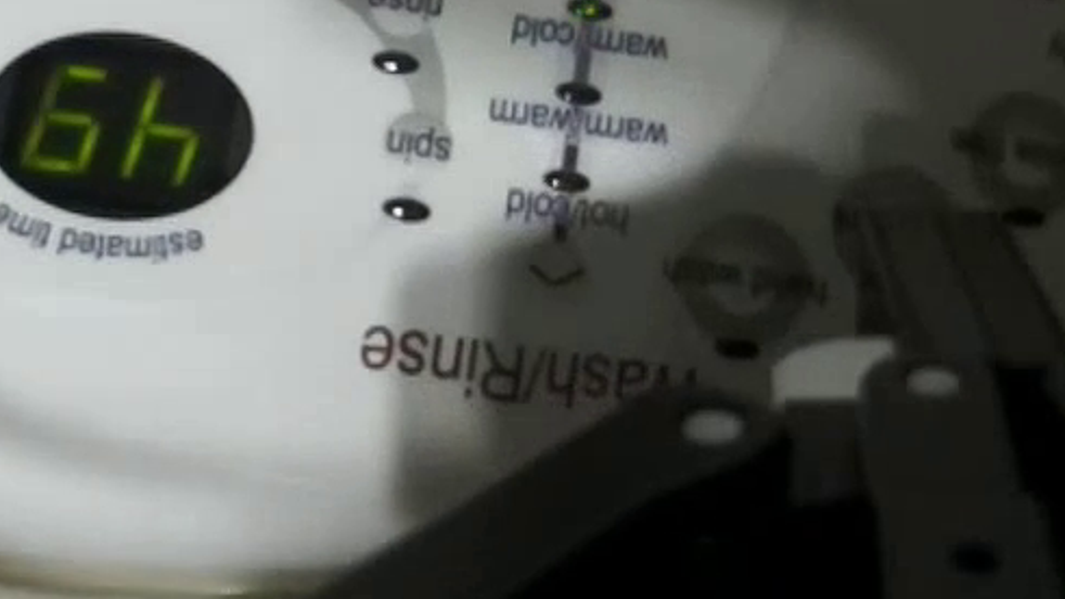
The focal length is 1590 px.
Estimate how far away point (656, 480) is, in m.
0.11
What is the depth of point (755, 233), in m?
0.21
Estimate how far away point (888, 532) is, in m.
0.10
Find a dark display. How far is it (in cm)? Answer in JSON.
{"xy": [111, 111], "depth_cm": 20.7}
